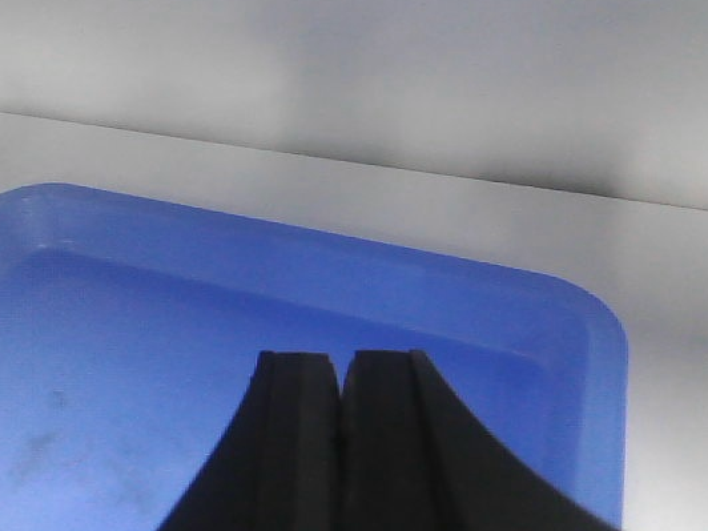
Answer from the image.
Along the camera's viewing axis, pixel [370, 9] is 393 mm out.
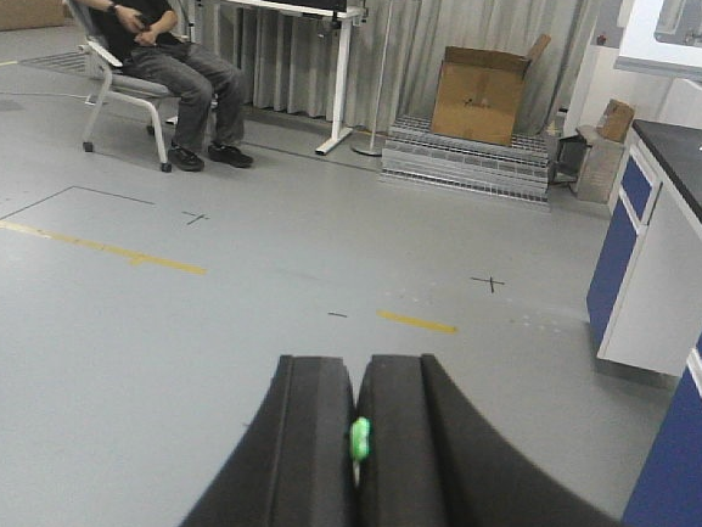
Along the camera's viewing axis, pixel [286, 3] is 3473 mm out.
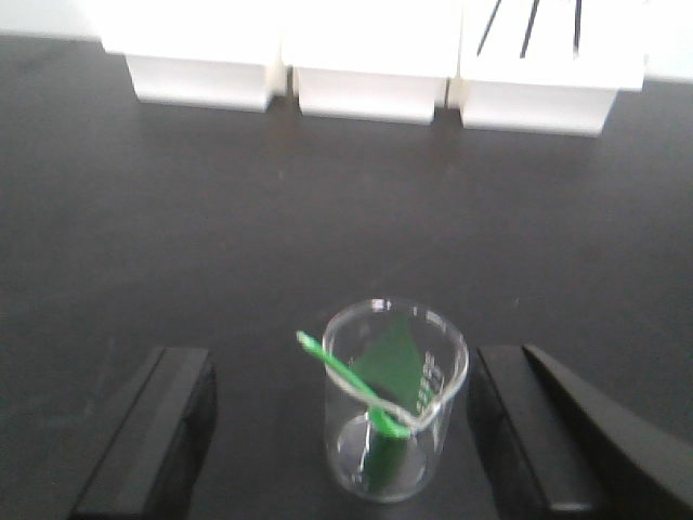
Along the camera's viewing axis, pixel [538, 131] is 510 mm out.
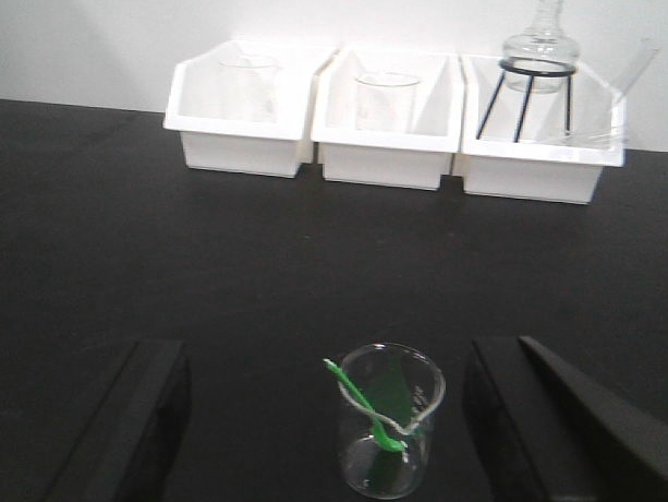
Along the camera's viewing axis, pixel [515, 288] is 433 mm out.
